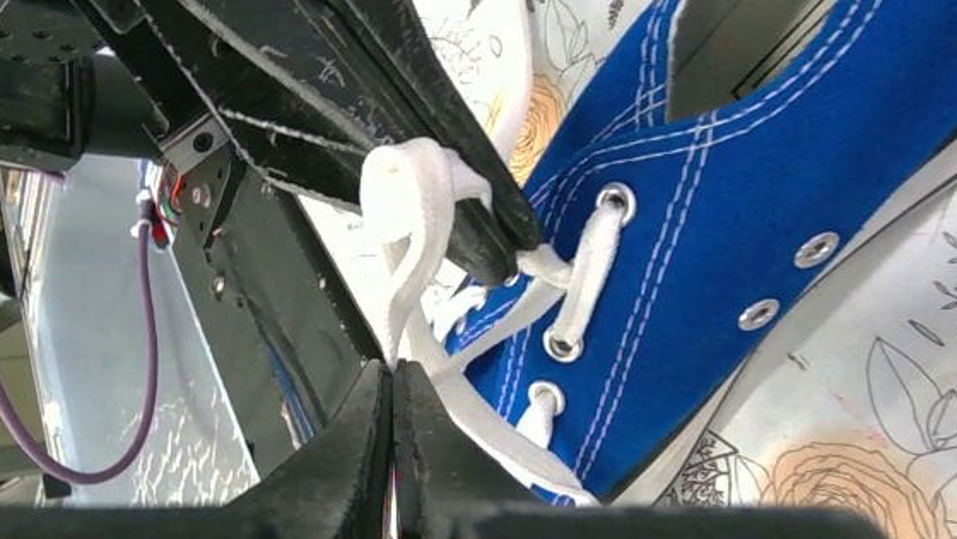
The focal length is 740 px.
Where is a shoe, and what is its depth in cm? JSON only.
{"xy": [841, 35], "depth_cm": 11.4}
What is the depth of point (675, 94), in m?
0.150
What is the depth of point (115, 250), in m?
0.636
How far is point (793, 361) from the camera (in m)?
0.180
